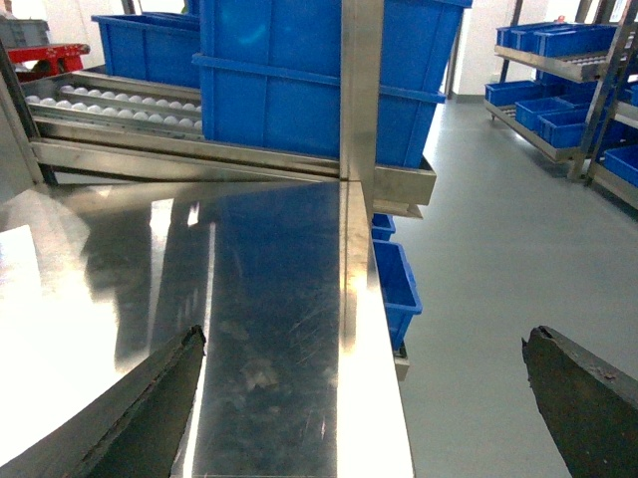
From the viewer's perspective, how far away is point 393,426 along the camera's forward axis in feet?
1.012

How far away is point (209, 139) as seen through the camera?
817 millimetres

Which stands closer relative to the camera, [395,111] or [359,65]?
[359,65]

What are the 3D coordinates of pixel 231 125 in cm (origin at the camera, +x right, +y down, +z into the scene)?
(-19.2, -24.7, 80.2)

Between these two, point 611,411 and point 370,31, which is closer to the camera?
point 611,411

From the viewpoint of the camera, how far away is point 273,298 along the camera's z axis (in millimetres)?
449

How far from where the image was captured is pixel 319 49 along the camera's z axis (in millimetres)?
718

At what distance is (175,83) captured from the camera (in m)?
1.190

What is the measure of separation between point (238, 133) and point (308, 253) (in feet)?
1.297

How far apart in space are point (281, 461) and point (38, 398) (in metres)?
0.216

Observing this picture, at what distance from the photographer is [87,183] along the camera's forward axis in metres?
0.758

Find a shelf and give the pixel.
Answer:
[558, 60]

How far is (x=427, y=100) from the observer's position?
750 millimetres

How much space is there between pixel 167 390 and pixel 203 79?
770 millimetres

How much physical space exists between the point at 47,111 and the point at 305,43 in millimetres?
635

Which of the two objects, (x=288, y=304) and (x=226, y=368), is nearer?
(x=226, y=368)

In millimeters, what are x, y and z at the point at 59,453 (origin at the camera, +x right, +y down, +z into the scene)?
(-43, 33, 64)

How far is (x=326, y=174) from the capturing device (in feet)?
2.600
